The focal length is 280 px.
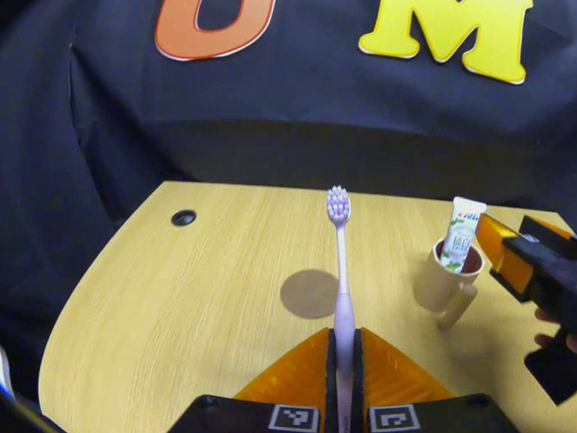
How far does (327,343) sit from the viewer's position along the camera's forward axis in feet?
0.391

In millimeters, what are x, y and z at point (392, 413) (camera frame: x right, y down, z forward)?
(26, 67, 57)

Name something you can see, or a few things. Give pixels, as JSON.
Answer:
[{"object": "upright toothbrush", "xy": [341, 268]}]

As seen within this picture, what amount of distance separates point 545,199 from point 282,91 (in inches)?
28.83

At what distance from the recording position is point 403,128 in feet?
1.554

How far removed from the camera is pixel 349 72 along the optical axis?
1.410 feet

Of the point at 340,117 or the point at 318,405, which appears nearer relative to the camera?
the point at 318,405

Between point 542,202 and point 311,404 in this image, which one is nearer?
point 311,404

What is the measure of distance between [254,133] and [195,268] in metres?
0.317

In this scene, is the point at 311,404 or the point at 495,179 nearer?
the point at 311,404

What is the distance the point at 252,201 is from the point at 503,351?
59.4 cm

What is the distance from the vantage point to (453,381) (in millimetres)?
248

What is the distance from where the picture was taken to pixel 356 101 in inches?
18.15

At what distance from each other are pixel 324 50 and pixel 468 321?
58.7 cm

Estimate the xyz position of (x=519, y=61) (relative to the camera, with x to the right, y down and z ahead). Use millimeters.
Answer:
(421, -362, 306)

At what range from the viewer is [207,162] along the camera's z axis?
0.603 m

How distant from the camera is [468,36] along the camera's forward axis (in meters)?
0.320

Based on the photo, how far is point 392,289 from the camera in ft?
1.280
